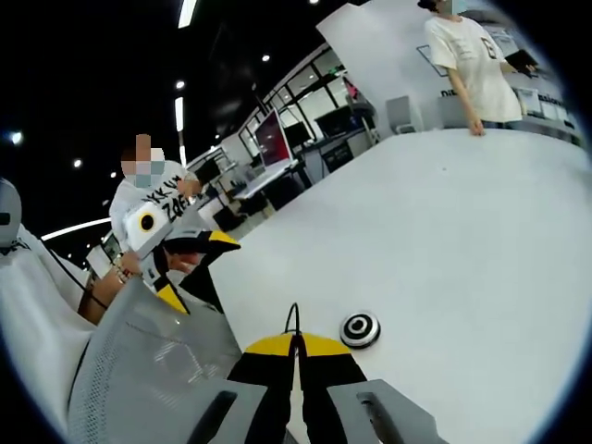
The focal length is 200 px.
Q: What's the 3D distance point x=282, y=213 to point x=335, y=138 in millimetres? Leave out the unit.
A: 1937
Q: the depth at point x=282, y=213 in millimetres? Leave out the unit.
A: 653
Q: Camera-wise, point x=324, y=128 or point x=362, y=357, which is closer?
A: point x=362, y=357
